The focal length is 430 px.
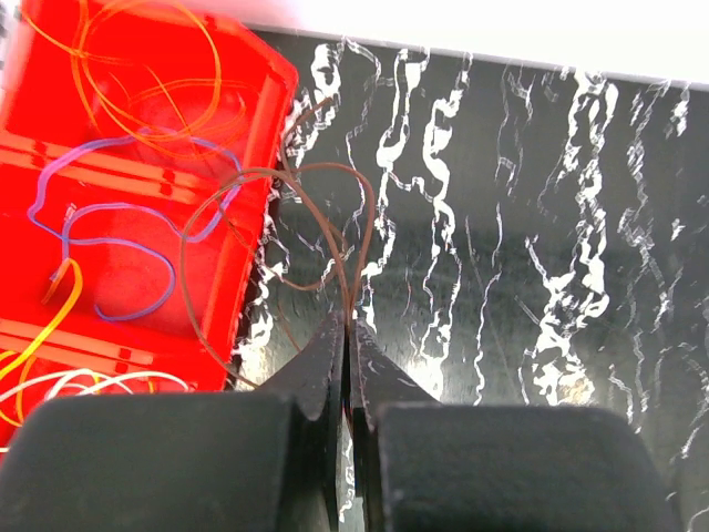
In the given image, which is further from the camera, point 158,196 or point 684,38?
point 684,38

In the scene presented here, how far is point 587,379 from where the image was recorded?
0.368 metres

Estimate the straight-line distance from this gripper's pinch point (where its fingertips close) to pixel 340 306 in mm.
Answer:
217

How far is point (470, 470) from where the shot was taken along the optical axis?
31 millimetres

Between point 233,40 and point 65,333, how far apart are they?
0.229 meters

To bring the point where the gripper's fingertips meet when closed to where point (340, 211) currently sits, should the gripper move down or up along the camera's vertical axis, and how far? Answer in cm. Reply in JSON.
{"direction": "up", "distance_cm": 6.9}

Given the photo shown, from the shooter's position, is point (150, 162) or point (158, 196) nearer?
point (158, 196)

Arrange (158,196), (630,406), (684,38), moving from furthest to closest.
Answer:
(630,406), (684,38), (158,196)

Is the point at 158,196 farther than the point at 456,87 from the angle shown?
No

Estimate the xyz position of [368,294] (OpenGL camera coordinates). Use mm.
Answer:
(10, -20, -367)

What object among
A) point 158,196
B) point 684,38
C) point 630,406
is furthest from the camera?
point 630,406

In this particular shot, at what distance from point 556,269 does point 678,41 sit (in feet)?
0.646

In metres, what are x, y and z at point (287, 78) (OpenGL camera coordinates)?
(-0.054, 0.150, -0.336)

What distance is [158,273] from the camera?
35.9cm

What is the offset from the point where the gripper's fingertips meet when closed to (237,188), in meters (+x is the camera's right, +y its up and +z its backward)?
(-0.084, 0.078, -0.163)

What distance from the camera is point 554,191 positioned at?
37.4 cm

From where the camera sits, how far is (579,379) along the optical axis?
36.8cm

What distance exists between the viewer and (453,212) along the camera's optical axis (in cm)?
37.1

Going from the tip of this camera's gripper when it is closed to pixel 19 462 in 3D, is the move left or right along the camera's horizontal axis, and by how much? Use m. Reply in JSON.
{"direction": "left", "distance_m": 0.023}

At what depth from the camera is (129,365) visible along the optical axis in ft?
0.923

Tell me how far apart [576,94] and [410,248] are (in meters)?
0.203

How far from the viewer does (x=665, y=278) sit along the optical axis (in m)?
0.373

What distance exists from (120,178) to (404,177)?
218mm

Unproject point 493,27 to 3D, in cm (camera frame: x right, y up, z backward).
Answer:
(10.9, 19.3, -34.0)

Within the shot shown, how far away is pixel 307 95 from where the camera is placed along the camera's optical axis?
373mm

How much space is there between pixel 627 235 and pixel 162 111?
1.358 ft

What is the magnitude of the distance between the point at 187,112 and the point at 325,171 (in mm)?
126
